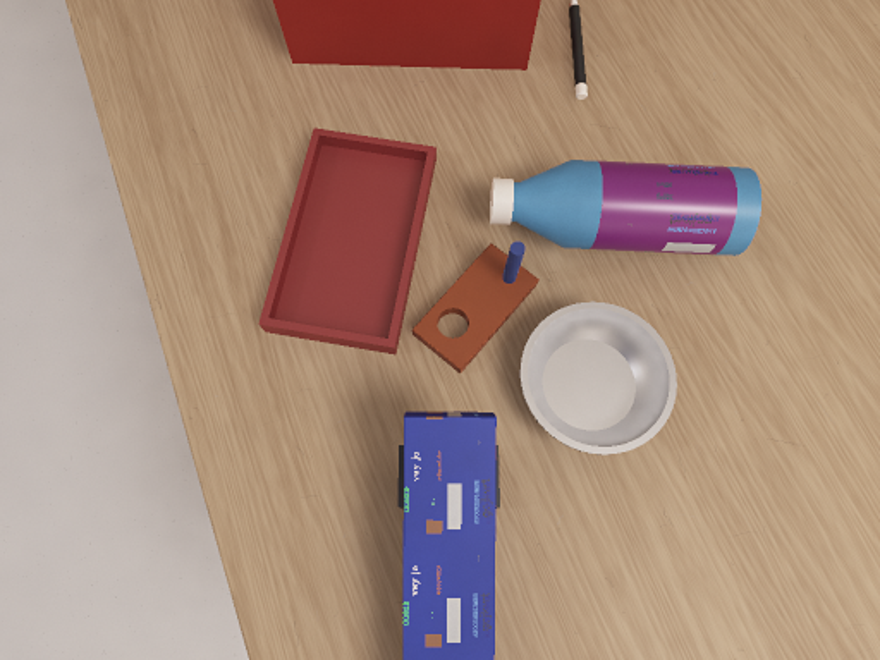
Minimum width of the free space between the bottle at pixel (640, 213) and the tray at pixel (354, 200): 44 millimetres
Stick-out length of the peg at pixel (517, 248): 45 millimetres
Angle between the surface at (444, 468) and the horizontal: 19°
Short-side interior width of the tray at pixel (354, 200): 79 millimetres
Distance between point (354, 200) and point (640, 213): 193 millimetres
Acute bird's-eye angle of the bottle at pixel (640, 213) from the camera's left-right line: 3°
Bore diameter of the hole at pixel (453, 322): 21 millimetres
